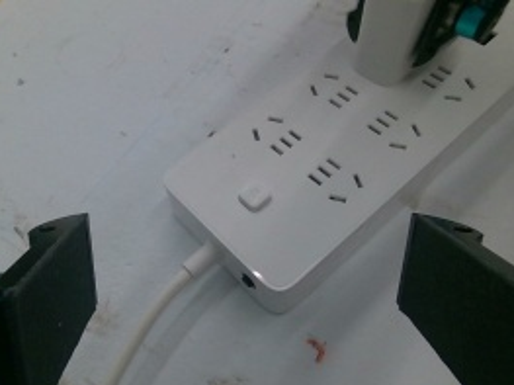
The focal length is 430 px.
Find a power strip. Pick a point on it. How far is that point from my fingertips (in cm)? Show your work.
Where the fingertips would meet: pixel (245, 262), depth ≈ 11.4 cm
Power strip: pixel (286, 188), depth ≈ 19.9 cm
Forward = object depth - fingertip depth = 19.9 - 11.4 = 8.5 cm
Right of the fingertips ≈ 2.6 cm
Down from the fingertips ≈ -2.9 cm
Straight-line distance = √(forward² + right² + down²) = √(8.5² + 2.6² + (-2.9)²) = 9.3 cm
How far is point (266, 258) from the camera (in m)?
0.18
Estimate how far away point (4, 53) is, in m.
0.32
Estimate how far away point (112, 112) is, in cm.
27.8
